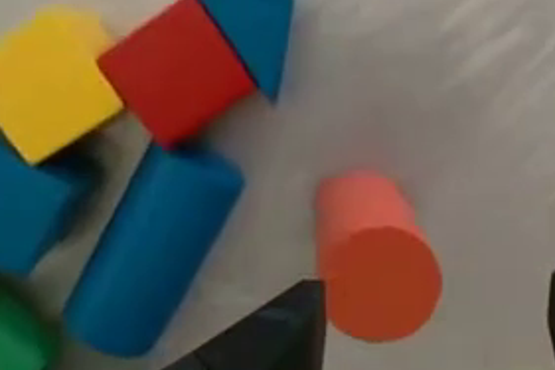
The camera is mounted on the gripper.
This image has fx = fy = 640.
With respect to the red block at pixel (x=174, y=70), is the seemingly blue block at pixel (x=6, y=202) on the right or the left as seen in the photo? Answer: left
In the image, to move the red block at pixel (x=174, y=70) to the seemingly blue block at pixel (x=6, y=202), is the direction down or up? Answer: down
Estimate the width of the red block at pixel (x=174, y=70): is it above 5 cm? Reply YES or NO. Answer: NO
